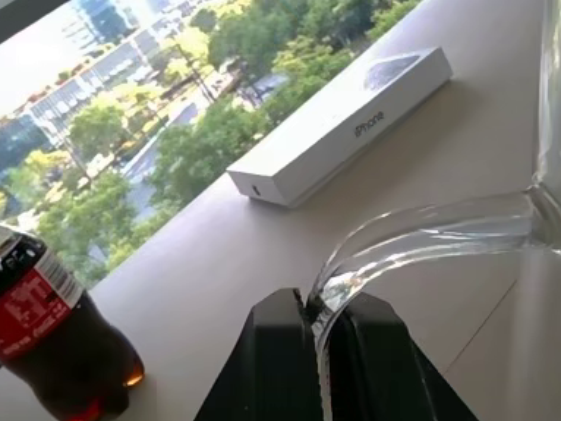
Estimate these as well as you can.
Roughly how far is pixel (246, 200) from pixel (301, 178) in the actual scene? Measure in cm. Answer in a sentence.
In the real scene, pixel (246, 200) and pixel (301, 178) are separated by 6.7 cm, point to point.
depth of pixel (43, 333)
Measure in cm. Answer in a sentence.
The distance from the camera to pixel (43, 333) is 28.8 cm.
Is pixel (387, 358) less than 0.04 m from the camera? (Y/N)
N
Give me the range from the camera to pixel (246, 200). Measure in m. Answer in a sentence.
In this image, the depth of pixel (246, 200) is roughly 0.484 m.
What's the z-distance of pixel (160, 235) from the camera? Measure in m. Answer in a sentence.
The estimated depth of pixel (160, 235) from the camera is 0.535 m.
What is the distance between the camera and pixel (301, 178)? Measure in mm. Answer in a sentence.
The depth of pixel (301, 178) is 434 mm.
